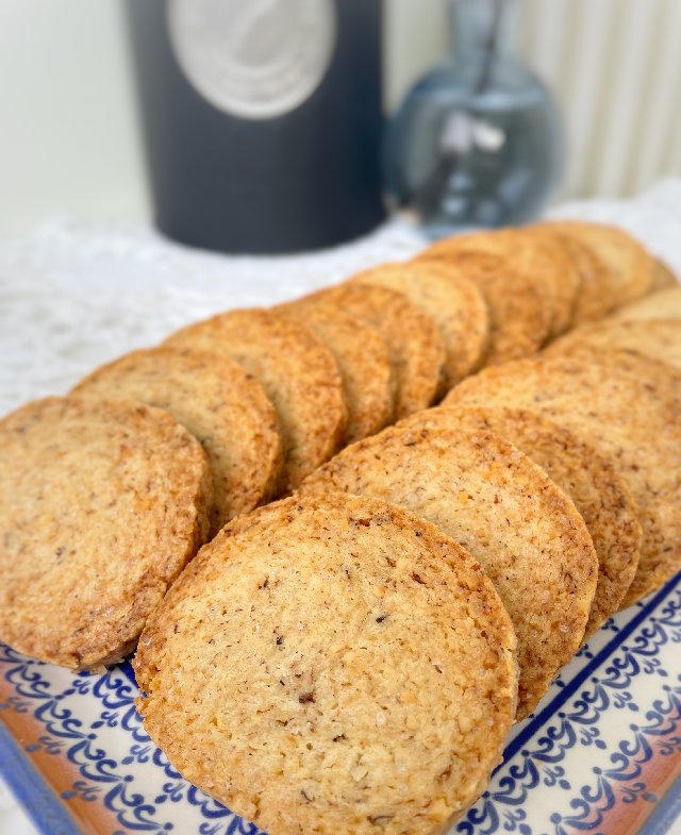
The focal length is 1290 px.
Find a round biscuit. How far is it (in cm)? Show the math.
Position in the image: (490, 529)
Edge pixels: (387, 429), (585, 624)
Size in the image = sqrt((585 - 387)^2 + (624 - 429)^2) = 278 px
Actual size ≈ 5.2 cm
Distance = focal length * actual size / size in the image = 1290 * 5.2 / 278 = 24.1 cm
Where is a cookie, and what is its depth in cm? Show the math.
Position in the image: (332, 670)
Edge pixels: (140, 641), (514, 699)
Size in the image = sqrt((514 - 140)^2 + (699 - 641)^2) = 378 px
Actual size ≈ 6.5 cm
Distance = focal length * actual size / size in the image = 1290 * 6.5 / 378 = 22.2 cm
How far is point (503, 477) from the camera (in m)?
0.247
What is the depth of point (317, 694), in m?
0.220
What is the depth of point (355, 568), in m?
0.232
